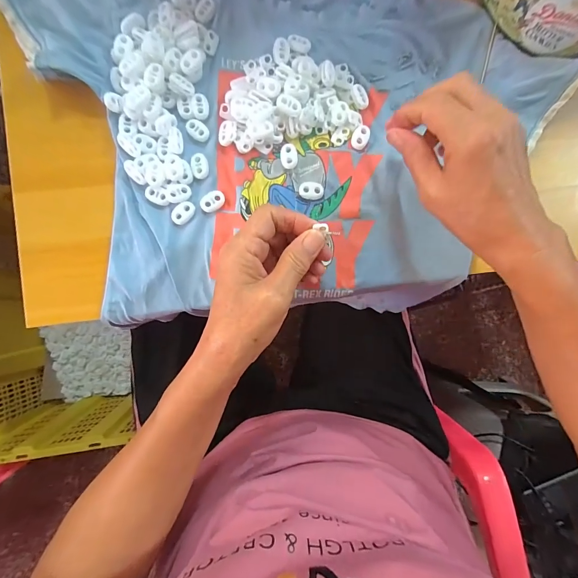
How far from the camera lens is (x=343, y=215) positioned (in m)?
0.300

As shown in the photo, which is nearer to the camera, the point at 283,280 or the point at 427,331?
the point at 283,280

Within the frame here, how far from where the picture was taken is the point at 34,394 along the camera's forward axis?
70.7cm

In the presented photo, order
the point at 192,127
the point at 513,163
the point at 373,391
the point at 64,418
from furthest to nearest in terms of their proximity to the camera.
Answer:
the point at 64,418 > the point at 373,391 > the point at 192,127 > the point at 513,163

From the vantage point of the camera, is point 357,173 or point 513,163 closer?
point 513,163

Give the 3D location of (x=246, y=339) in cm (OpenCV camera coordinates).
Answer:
(-3.0, 3.5, 22.3)

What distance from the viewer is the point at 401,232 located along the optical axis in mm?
303

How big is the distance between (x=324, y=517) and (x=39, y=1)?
499 mm

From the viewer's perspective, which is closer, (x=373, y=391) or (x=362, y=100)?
(x=362, y=100)

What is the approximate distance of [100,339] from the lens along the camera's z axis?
750 mm

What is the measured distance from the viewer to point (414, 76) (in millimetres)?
307

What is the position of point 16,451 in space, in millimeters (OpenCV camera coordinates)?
(-467, 277, 550)

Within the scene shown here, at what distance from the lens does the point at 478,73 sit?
310 mm

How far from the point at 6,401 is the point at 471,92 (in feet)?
2.898

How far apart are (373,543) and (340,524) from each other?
0.088ft

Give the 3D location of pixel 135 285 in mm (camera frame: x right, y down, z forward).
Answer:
(-137, -3, 286)

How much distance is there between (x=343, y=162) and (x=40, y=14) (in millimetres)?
297

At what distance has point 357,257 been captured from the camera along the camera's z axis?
0.987ft

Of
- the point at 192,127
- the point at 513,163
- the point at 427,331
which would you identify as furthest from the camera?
the point at 427,331

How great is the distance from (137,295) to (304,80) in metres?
0.240

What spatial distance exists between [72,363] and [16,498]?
414mm

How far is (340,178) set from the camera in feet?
0.990

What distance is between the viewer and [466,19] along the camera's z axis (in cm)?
30.8
